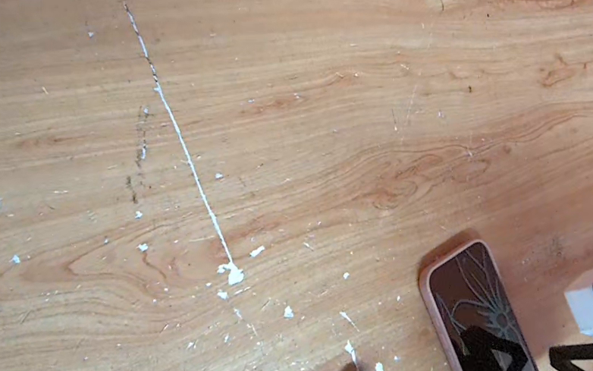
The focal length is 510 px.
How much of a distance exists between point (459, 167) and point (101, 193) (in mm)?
284

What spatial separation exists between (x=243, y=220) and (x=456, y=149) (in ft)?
0.667

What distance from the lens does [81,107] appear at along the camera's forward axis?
1.017 feet

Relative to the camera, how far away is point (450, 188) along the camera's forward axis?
422 mm

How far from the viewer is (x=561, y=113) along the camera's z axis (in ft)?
1.651

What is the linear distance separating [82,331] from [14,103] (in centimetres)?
12.4

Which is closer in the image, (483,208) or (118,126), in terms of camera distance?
(118,126)

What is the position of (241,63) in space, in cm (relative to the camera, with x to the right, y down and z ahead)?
(-3.7, -8.0, 36.0)

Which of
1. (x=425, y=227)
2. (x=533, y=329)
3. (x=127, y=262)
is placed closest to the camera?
(x=127, y=262)

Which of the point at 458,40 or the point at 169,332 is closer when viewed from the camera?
the point at 169,332

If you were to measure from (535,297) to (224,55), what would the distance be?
1.073 ft

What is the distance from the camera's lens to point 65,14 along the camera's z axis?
31.6cm

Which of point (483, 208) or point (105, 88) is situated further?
point (483, 208)

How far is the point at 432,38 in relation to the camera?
0.446 meters

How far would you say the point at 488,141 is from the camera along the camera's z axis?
1.477 ft

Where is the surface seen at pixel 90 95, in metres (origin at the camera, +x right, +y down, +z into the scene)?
(-0.122, -0.051, 0.313)

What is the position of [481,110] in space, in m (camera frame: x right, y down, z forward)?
(0.170, -0.064, 0.455)

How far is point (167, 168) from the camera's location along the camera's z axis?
1.066 ft

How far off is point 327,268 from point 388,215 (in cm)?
6.6

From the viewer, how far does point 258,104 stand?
36.0 centimetres

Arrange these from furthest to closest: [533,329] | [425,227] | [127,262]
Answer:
[533,329], [425,227], [127,262]

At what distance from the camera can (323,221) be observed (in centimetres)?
36.4
